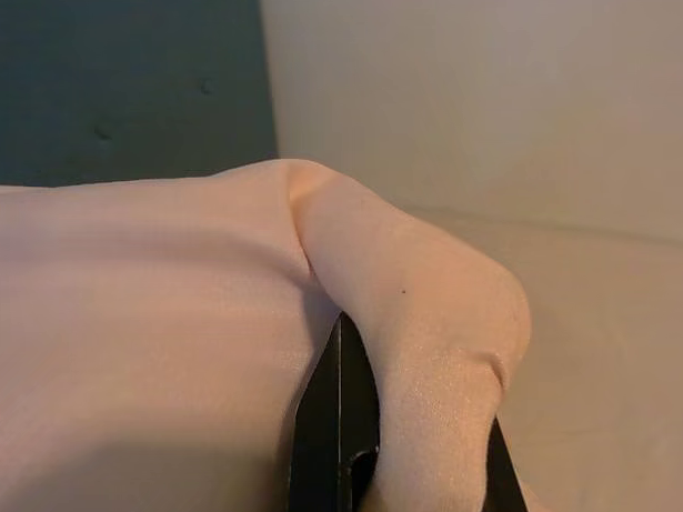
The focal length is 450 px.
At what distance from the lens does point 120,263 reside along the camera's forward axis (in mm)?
107

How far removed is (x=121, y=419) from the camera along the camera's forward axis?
7.8 cm

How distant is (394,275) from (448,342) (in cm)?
1.8

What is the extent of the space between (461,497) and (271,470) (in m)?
0.03

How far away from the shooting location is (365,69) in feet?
2.63

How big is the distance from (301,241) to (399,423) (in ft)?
0.20

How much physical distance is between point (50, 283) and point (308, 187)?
66mm

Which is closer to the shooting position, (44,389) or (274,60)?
(44,389)

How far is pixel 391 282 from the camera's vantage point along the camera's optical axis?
8.4 cm

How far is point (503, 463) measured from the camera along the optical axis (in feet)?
0.20

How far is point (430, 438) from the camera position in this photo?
61 millimetres

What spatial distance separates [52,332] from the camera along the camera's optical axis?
9.2 centimetres

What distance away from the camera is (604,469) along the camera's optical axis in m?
0.44

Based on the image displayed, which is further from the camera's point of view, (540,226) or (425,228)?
(540,226)

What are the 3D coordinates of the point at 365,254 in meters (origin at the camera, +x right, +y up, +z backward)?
(0.005, 0.000, -0.094)

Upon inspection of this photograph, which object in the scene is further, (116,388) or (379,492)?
(116,388)

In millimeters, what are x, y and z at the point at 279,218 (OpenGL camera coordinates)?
(-16, 10, -114)

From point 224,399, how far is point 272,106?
0.85m

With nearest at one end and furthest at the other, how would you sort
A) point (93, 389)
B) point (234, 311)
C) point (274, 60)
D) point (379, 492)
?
point (379, 492) < point (93, 389) < point (234, 311) < point (274, 60)

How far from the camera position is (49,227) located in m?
0.11

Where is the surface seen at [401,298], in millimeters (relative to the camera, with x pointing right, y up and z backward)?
(11, -7, -79)

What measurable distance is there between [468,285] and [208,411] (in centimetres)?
5.3

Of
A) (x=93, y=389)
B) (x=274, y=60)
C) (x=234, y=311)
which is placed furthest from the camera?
(x=274, y=60)
